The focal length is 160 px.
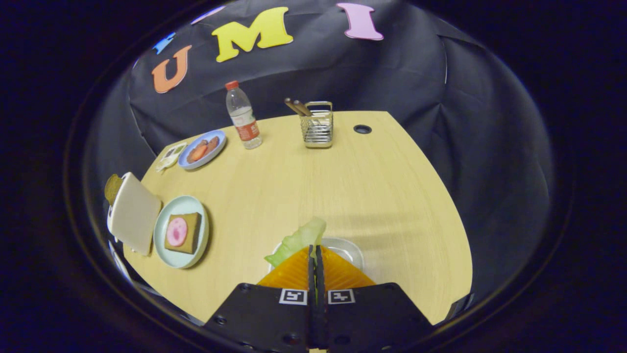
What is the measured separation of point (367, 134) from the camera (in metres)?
0.447

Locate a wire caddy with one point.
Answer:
(317,128)

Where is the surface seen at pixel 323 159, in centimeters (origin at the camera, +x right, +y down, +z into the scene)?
(1.2, -5.4, 37.4)

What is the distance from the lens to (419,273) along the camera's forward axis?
0.161 meters

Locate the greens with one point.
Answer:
(299, 239)

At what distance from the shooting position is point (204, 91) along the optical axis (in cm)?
49.1

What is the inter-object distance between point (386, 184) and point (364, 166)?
72 millimetres

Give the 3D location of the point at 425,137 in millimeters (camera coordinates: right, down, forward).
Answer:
(589, -263, 685)

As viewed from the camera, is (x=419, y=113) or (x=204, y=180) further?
(x=419, y=113)

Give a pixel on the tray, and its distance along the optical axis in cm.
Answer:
[350,250], 20.8 cm

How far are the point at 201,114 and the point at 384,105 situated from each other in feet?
3.073

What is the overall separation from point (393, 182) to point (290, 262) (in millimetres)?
278

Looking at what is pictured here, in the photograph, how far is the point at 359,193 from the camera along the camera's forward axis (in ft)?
0.963

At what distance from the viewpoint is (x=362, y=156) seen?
37.4cm

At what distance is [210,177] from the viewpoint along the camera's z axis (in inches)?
14.07

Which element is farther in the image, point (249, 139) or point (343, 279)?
point (249, 139)

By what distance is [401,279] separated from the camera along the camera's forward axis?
16.2 cm

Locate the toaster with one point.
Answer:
(133, 213)

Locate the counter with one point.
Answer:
(343, 186)

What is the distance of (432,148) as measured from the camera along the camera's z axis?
2.193 feet

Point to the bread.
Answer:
(183, 233)

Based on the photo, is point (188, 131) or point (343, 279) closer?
point (343, 279)

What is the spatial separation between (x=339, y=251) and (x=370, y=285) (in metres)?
0.147
